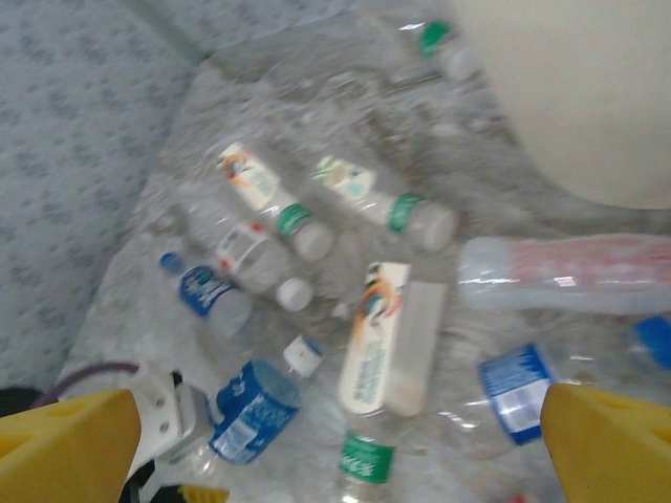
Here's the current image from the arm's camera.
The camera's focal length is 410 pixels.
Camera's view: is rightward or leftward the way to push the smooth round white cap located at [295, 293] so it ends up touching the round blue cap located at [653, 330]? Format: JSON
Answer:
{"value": "rightward"}
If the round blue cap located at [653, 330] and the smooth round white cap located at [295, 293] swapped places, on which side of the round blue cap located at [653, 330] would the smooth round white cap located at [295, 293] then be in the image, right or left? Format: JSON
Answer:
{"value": "right"}
